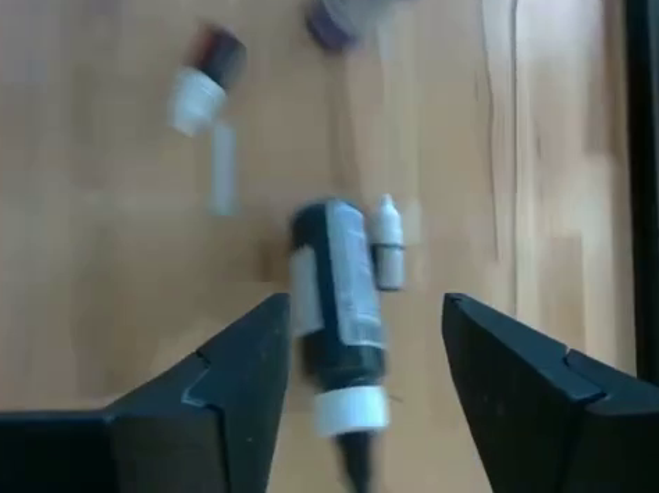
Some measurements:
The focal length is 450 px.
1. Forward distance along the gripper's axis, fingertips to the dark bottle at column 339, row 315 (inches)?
2
